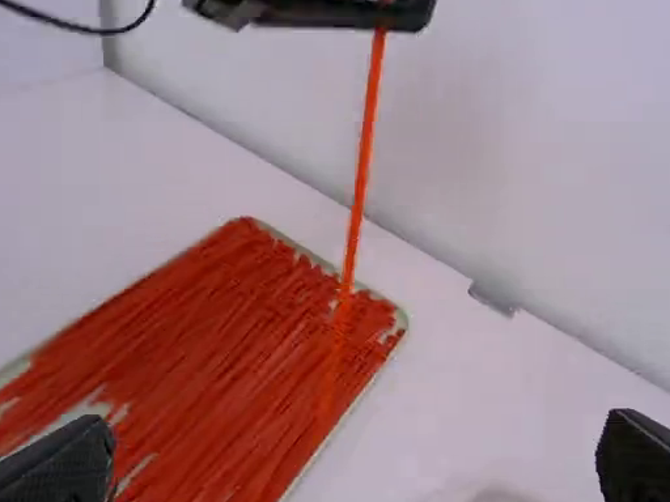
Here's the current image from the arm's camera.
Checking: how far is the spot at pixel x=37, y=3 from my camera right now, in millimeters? 743 millimeters
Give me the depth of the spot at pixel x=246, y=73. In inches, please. 30.1 inches
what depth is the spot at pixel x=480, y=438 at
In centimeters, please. 50.9 centimeters
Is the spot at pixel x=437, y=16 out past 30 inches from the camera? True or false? False
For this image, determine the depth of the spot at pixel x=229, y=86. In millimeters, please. 794 millimeters
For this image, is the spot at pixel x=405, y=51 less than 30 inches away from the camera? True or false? True
